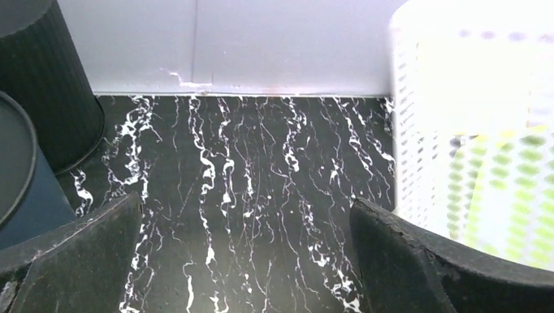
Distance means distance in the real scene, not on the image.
Between the point at (315,200) and the point at (306,17), the distance is 357 millimeters.
The range from the camera to the point at (190,135) is 694 millimeters.
Of the point at (343,282) and the point at (322,180), the more remote from the camera is the point at (322,180).
The depth of the point at (278,300) is 555 millimeters.
Seen from the camera, the point at (315,200) lies further off than the point at (387,297) by about 561 millimeters.
